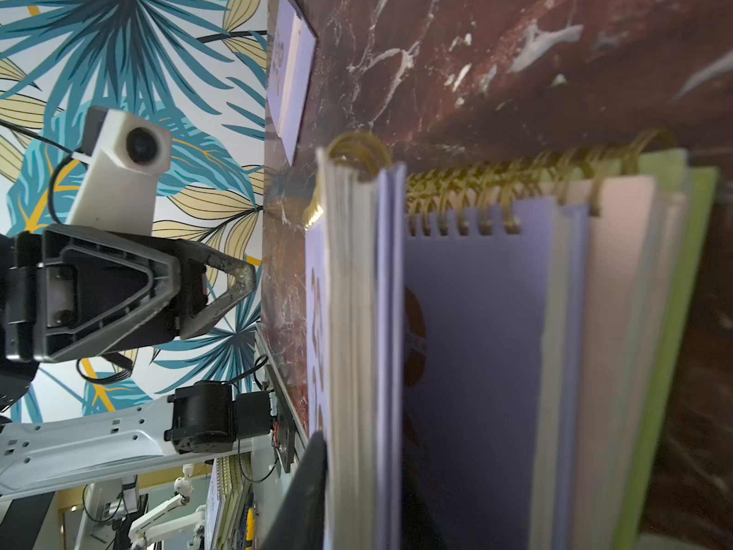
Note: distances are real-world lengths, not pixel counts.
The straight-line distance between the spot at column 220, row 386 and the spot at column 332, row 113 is 388 millimeters.
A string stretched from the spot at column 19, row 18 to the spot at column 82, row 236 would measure 728 millimeters.
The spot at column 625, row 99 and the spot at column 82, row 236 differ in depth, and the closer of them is the spot at column 625, row 99.
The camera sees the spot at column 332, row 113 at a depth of 298 millimeters.
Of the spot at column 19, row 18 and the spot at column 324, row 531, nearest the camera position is the spot at column 324, row 531.
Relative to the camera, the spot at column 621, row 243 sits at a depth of 71 millimeters.
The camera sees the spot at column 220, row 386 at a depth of 457 millimeters.
